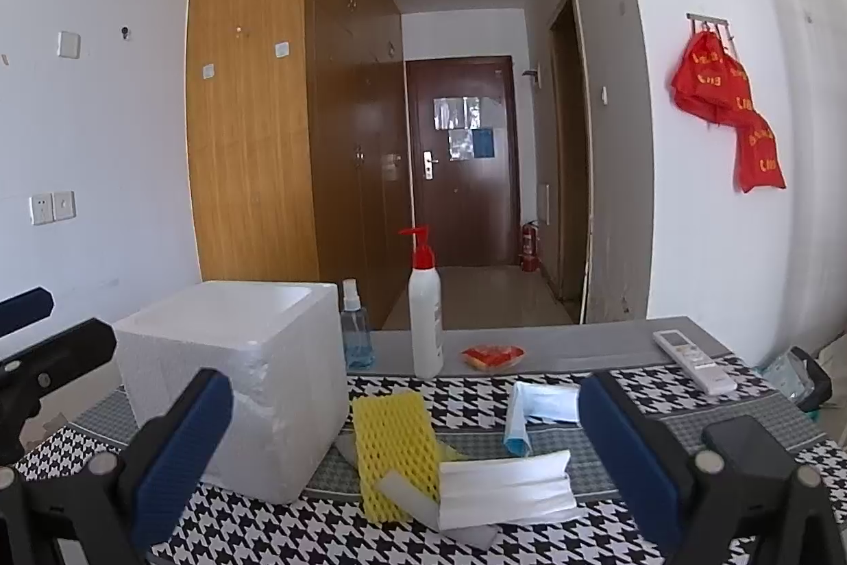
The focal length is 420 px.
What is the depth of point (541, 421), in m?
0.422
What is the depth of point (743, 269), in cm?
125.9
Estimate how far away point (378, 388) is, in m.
0.528
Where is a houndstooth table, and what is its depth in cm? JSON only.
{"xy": [334, 561], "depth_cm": 25.4}
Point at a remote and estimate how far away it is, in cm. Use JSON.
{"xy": [695, 357], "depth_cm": 46.1}
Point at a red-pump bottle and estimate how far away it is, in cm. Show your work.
Position in the image: (425, 327)
Edges: (422, 227), (427, 379)
Size in the image = sqrt((427 - 422)**2 + (379 - 227)**2) = 152 px
Physical size ~ 20.0 cm
Depth = focal length * physical size / size in the image = 420 * 20.0 / 152 = 55.3 cm
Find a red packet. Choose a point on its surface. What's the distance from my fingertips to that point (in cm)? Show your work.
Where the fingertips would meet: pixel (407, 367), depth ~ 12.9 cm
Red packet: pixel (492, 355), depth ~ 55.3 cm
Ahead = object depth - fingertip depth = 55.3 - 12.9 = 42.4 cm
Right of the fingertips ~ 11.9 cm
Down from the fingertips ~ 10.4 cm
Total distance = sqrt(ahead**2 + right**2 + down**2) = sqrt(42.4**2 + 11.9**2 + 10.4**2) = 45.2 cm
